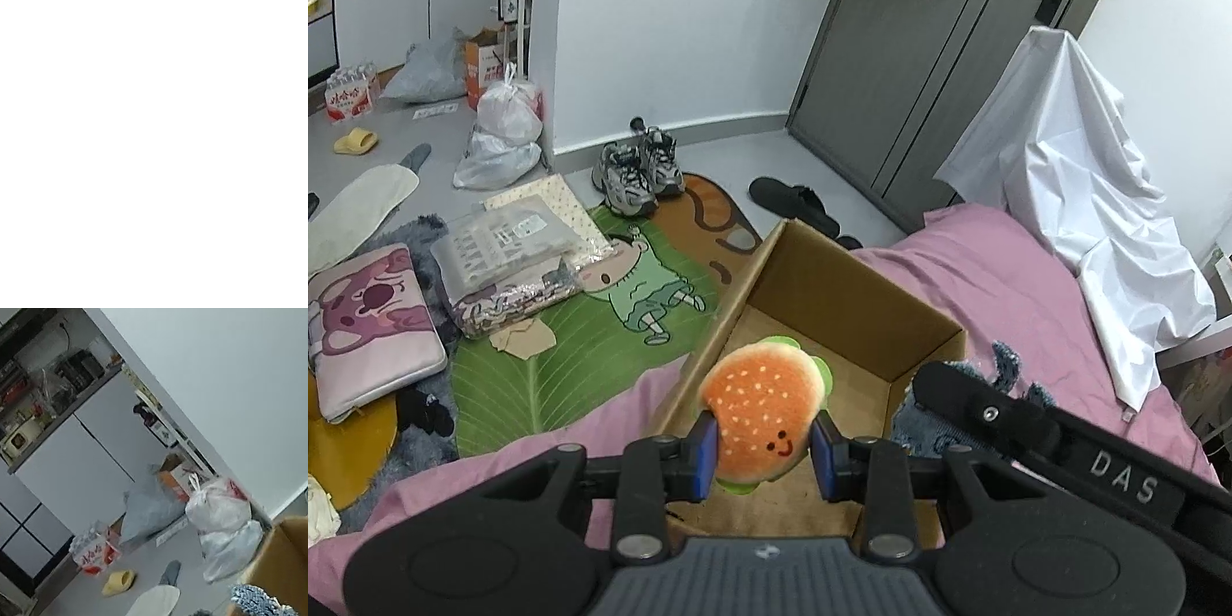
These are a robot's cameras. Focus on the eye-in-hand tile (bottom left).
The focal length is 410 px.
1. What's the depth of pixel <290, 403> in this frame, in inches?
46.7 in
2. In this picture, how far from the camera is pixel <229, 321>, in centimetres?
112.5 cm
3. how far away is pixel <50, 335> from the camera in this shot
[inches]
102.5 in
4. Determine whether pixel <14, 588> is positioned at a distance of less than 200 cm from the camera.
no
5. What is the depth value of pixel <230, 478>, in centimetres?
125.5 cm
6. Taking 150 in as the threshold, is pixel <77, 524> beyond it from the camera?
no
